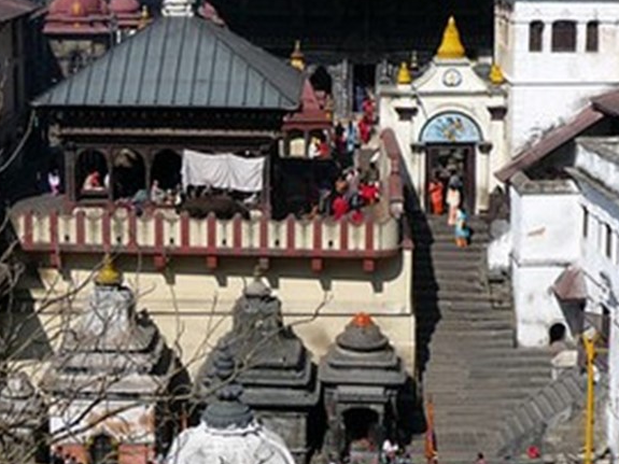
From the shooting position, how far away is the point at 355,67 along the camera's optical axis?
39733 millimetres

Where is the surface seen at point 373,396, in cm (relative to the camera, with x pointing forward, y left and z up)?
(2756, -111, -288)

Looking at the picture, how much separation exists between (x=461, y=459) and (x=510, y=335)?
4.33 m

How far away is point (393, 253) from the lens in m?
30.2

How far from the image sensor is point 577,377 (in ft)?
97.0

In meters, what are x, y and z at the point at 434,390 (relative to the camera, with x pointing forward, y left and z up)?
(30.11, -2.39, -3.02)

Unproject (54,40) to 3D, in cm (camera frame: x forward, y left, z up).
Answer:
(5088, 834, 626)

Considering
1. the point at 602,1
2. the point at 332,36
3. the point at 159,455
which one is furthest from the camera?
the point at 332,36

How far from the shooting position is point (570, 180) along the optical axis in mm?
31291

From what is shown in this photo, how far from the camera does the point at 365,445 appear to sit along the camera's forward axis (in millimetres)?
28034

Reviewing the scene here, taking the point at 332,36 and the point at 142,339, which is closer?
the point at 142,339

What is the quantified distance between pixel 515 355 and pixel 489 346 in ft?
1.93

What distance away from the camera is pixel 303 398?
88.7 ft

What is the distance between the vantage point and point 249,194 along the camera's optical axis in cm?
3060

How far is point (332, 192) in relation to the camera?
110 ft

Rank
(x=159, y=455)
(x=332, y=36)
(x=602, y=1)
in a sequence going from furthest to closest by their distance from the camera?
(x=332, y=36)
(x=602, y=1)
(x=159, y=455)

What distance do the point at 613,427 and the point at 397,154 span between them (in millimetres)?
8055

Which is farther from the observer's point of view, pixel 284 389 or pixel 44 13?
pixel 44 13

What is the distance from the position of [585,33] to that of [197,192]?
31.0 feet

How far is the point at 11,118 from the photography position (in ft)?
126

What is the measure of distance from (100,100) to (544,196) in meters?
8.88

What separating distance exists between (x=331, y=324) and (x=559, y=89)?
7.62 m
